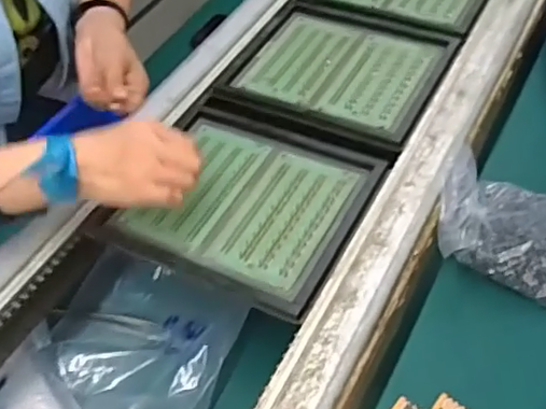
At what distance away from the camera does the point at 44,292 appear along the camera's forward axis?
576 mm

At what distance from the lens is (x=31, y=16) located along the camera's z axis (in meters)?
0.731

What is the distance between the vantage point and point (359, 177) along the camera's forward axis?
58.1cm

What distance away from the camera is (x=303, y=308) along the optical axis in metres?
0.502

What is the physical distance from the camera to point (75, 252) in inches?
23.23

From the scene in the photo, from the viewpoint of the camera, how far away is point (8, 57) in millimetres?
721

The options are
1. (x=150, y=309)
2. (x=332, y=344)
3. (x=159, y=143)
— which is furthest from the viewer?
(x=150, y=309)

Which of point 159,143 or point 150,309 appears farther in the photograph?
point 150,309

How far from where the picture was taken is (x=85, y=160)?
1.748 ft

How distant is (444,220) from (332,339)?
0.153 m

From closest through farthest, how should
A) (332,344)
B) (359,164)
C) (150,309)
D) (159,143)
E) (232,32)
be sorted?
(332,344) → (159,143) → (359,164) → (150,309) → (232,32)

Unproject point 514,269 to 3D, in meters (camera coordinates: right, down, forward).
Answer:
(0.211, 0.057, 0.535)

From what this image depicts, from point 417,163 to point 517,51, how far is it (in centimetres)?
20.7

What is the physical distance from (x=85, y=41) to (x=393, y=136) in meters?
0.354

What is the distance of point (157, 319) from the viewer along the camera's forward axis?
0.645 metres

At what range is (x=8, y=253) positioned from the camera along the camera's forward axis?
0.583 meters

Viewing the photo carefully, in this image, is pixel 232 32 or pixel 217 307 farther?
pixel 232 32

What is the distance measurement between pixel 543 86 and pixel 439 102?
0.664 feet

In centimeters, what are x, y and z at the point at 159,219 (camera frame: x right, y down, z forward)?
(-10.1, 1.3, 59.1)

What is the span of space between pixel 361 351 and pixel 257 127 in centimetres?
26.9

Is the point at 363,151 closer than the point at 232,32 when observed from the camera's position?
Yes

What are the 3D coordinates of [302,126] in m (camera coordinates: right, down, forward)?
(0.031, -0.079, 0.641)

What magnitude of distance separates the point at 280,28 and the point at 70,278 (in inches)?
14.38
